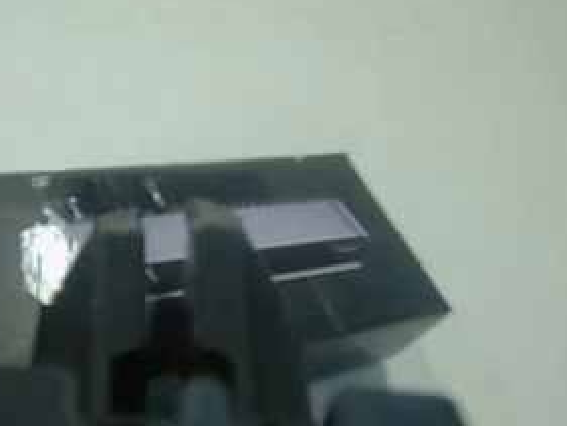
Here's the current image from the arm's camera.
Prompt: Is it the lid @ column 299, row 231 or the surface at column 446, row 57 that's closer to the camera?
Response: lid @ column 299, row 231

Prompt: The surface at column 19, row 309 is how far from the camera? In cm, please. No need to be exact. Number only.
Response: 11

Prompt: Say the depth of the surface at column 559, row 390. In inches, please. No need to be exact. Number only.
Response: 8

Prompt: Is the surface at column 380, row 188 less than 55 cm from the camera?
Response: yes

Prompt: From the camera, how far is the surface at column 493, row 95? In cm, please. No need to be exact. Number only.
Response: 34

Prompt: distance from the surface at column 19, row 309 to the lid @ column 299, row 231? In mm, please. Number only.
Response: 71

